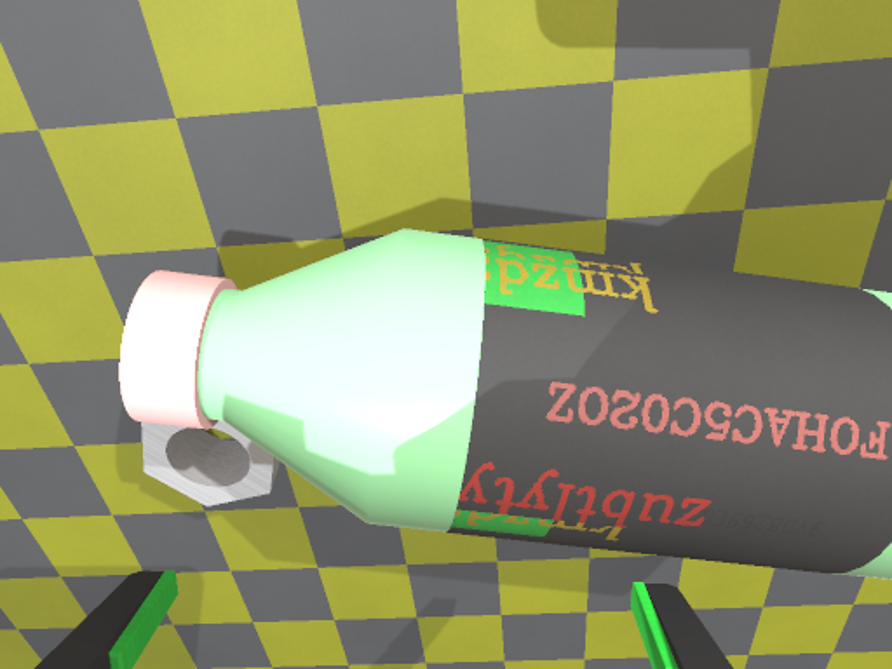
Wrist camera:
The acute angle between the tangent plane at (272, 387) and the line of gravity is 53°.
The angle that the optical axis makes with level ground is 55°.
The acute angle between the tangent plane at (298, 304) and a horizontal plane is 72°.
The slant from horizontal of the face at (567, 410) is 36°.
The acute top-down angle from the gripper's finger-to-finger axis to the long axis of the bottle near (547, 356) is 7°.
